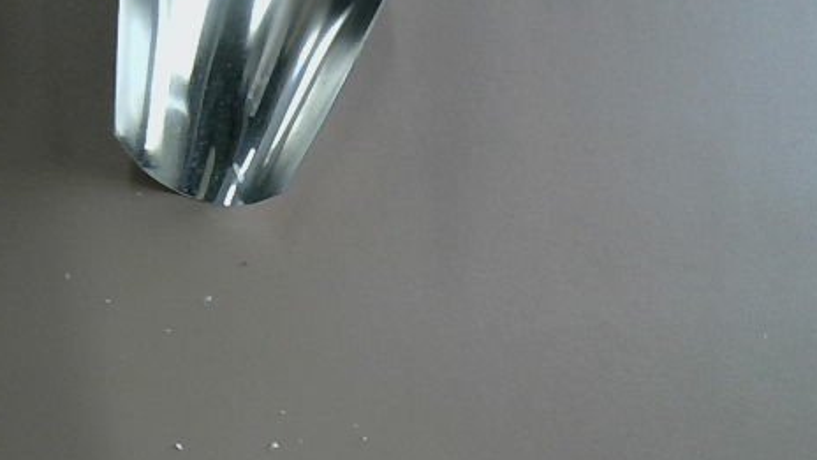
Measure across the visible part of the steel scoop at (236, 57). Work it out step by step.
True size ~ 8.5 cm
Endpoints: (119, 53), (353, 62)
Size in the image = sqrt((353 - 119)**2 + (62 - 53)**2) = 234 px
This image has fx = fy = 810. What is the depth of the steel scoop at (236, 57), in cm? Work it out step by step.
Distance = focal length * true size / size in the image = 810 * 8.5 / 234 = 29.4 cm
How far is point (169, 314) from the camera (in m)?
0.334
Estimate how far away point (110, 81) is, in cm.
32.3
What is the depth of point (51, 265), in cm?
32.7
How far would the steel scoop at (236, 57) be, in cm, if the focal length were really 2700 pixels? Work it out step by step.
Distance = focal length * true size / size in the image = 2700 * 8.5 / 234 = 98.1 cm
